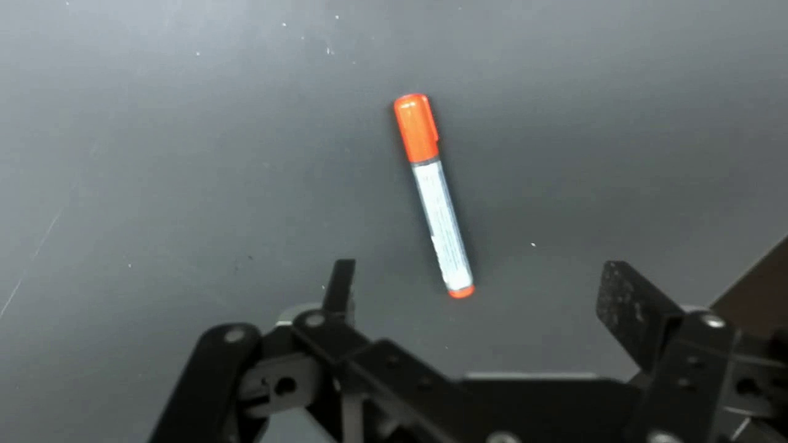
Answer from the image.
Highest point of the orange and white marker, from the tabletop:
16 mm
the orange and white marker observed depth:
255 mm
